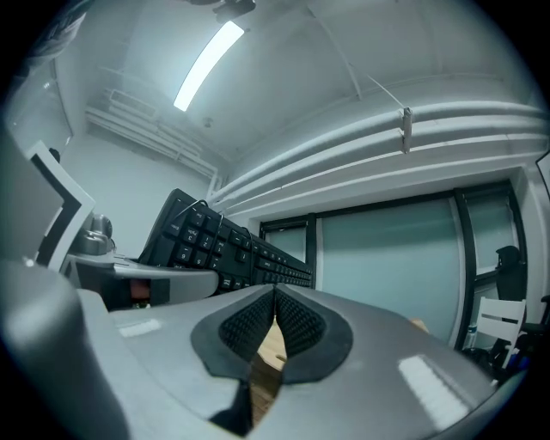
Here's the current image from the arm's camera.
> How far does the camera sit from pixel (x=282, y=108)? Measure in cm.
153.4 centimeters, roughly.
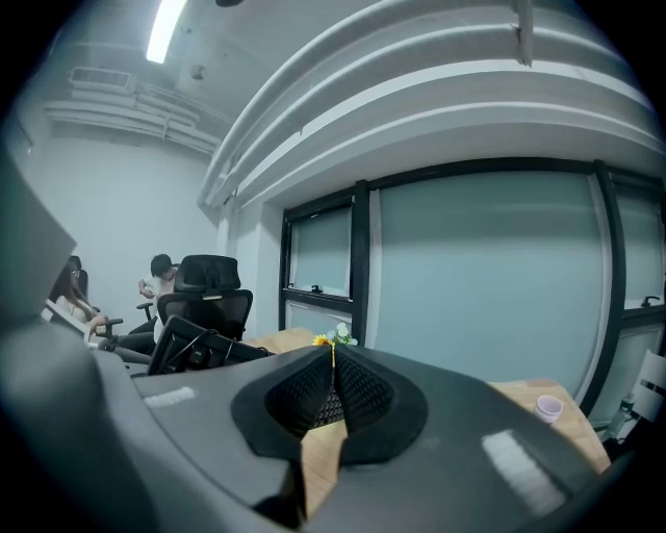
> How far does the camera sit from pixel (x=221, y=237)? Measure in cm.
167.2 centimeters, roughly.
